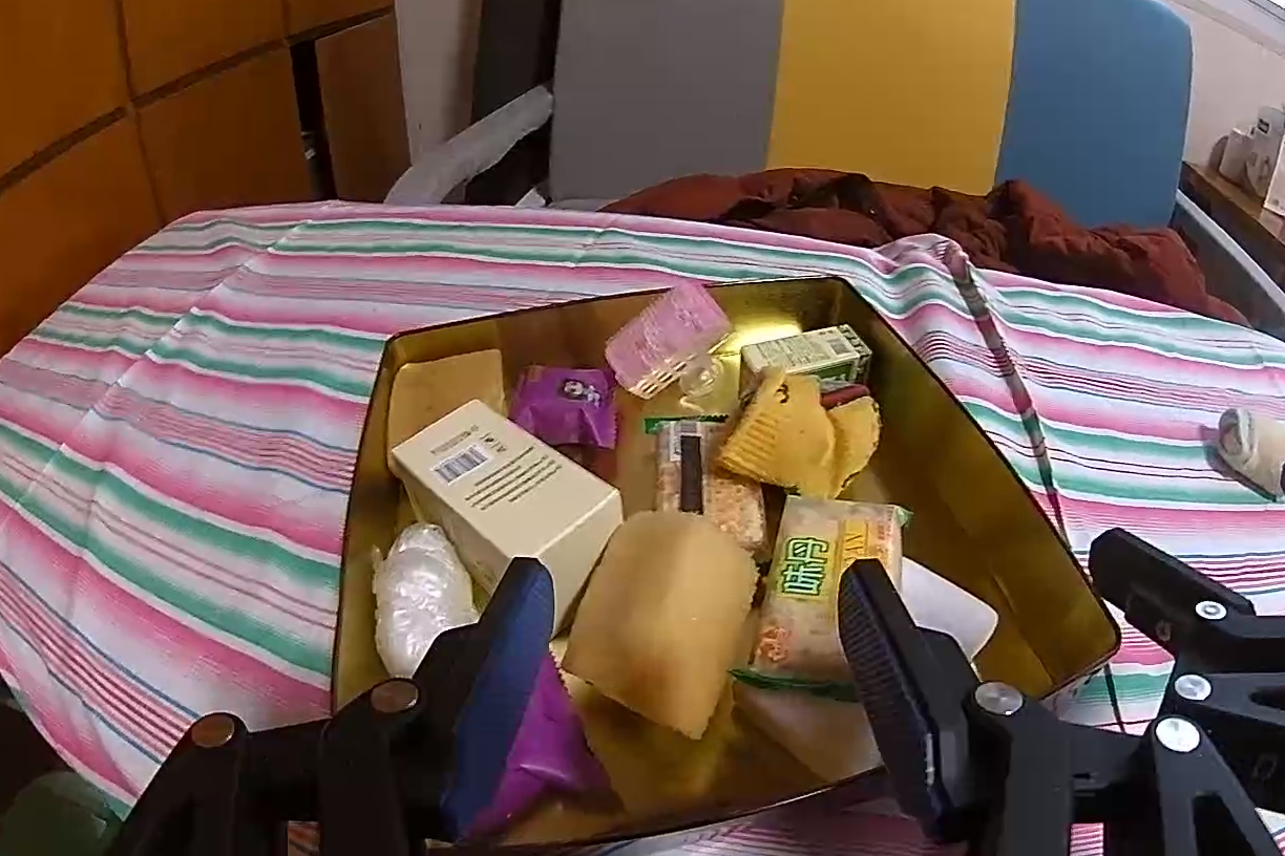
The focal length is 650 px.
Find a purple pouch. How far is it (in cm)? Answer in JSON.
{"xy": [565, 406], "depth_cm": 32.8}
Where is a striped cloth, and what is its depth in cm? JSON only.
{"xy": [145, 472], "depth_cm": 30.1}
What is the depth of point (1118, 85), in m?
0.831
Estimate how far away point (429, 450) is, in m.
0.264
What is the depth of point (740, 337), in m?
0.392
